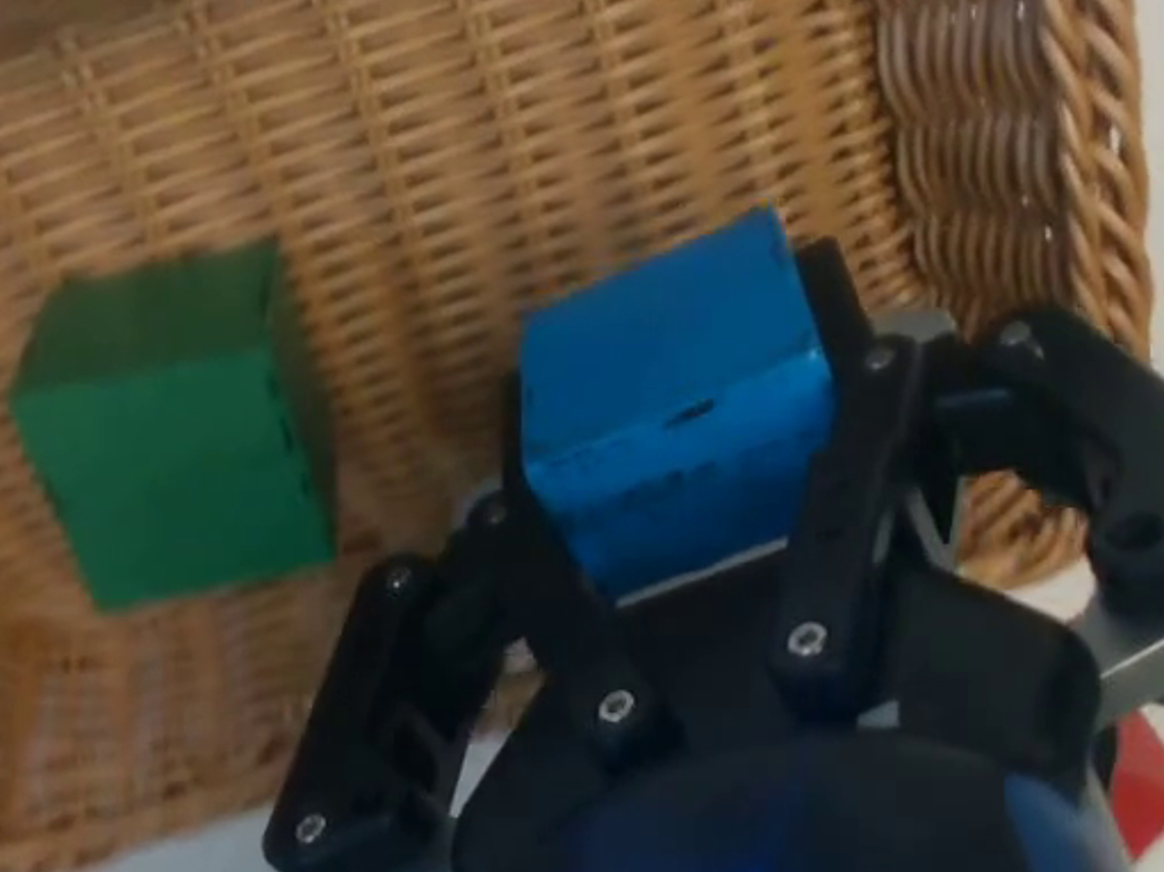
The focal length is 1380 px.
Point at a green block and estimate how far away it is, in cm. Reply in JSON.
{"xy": [167, 406], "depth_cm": 25.7}
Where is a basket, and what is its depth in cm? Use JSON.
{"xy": [456, 149], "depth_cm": 29.1}
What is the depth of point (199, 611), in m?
0.340
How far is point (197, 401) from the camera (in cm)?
25.7
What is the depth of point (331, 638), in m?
0.325
